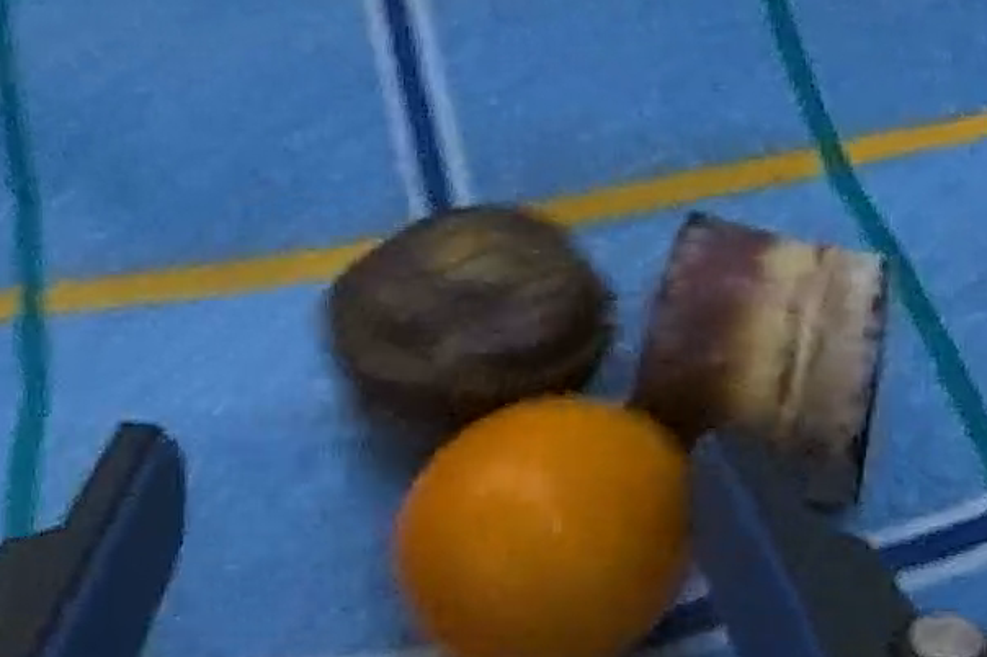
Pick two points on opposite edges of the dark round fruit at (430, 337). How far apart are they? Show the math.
Actual size ≈ 4.0 cm
Edge pixels: (342, 379), (591, 262)
Size in the image = √((591 - 342)² + (379 - 262)²) = 275 px
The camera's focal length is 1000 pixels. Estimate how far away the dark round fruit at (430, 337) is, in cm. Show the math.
Depth = focal length · actual size / size in the image = 1000 · 4.0 / 275 = 14.5 cm
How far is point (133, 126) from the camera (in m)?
0.187
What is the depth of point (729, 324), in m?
0.130
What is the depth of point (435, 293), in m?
0.143
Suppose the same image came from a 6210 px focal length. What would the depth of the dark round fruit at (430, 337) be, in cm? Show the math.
Depth = focal length · actual size / size in the image = 6210 · 4.0 / 275 = 90.3 cm
